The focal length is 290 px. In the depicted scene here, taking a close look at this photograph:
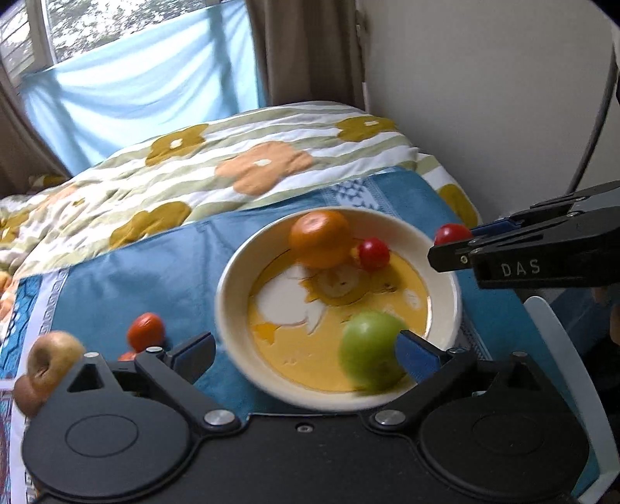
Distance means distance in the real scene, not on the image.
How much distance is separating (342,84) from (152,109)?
100.0 centimetres

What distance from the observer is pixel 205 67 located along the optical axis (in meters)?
1.15

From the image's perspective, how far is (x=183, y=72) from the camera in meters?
1.13

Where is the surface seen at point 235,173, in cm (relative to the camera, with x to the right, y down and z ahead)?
(-20.2, -27.4, 78.6)

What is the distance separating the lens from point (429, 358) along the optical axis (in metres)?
0.10

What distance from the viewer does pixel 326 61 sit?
1155 mm

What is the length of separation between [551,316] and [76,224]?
1.16 m

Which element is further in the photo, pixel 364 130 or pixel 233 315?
pixel 364 130

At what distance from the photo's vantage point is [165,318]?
263 millimetres

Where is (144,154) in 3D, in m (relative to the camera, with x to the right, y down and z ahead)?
(-0.663, -0.473, 0.996)

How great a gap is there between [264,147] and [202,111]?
748 mm

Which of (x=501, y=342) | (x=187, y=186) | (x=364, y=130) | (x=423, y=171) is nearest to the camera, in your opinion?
(x=501, y=342)

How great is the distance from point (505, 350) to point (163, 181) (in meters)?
0.95

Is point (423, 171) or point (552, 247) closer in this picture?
point (552, 247)

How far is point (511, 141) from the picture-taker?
593 mm

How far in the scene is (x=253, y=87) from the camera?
1.32 meters

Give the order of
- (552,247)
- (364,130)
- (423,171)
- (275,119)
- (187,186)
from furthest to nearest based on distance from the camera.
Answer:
(275,119), (364,130), (187,186), (423,171), (552,247)

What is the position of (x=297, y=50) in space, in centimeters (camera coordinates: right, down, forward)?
(-3.9, -102.4, 107.5)

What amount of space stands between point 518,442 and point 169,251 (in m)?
0.36

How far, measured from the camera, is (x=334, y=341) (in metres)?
0.23

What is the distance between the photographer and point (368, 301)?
25.2 cm

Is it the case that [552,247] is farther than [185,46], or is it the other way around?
[185,46]

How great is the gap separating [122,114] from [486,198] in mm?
1698
